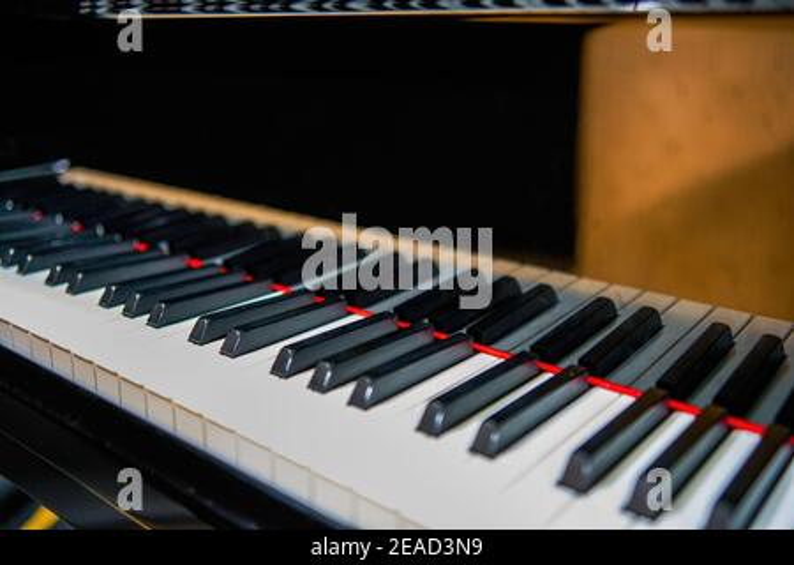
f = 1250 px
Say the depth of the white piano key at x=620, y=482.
Approximately 49.8 cm
